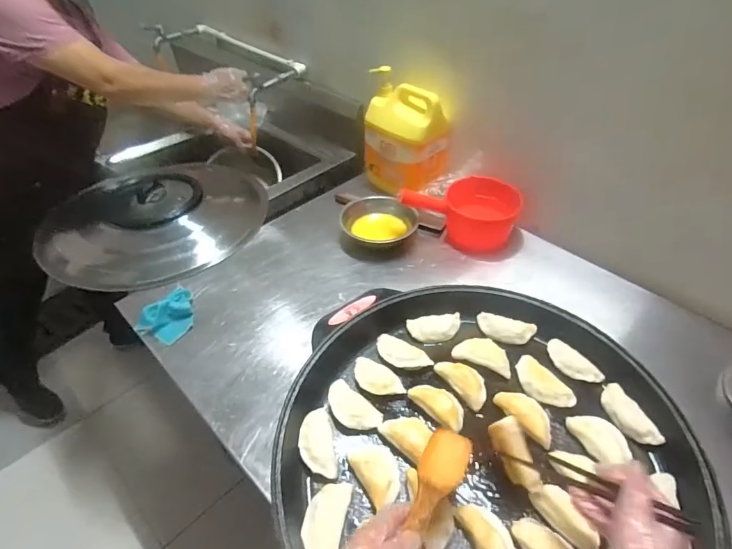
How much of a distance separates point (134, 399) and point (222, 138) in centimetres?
102.0

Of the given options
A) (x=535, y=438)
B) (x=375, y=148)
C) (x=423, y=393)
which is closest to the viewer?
(x=535, y=438)

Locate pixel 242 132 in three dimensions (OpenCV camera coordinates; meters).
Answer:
(-0.410, -0.475, 1.424)

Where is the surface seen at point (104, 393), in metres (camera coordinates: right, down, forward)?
(-0.950, 0.438, 1.591)

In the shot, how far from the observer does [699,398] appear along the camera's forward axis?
67.1 centimetres

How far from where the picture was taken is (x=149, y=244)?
107.5 centimetres

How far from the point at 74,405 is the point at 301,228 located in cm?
115.6

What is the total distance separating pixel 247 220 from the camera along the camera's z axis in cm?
104.0

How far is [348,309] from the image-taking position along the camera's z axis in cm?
71.3

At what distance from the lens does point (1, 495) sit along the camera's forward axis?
1.42 meters

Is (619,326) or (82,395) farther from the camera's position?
(82,395)

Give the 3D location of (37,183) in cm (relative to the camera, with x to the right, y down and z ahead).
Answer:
(-85.9, -24.0, 115.6)

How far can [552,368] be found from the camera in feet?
2.16

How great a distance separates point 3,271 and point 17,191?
1.123 ft

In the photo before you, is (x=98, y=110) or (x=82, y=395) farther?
(x=82, y=395)

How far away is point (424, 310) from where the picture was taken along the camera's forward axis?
0.77 meters

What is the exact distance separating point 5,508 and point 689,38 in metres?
2.36

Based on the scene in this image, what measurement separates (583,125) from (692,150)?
0.28m

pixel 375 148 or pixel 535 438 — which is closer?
pixel 535 438

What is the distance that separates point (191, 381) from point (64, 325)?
116.7 centimetres

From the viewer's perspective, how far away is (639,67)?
3.446ft

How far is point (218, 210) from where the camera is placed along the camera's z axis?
103.6cm

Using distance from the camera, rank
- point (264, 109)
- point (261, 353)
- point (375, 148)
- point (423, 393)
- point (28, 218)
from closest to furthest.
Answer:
point (423, 393) → point (261, 353) → point (375, 148) → point (28, 218) → point (264, 109)
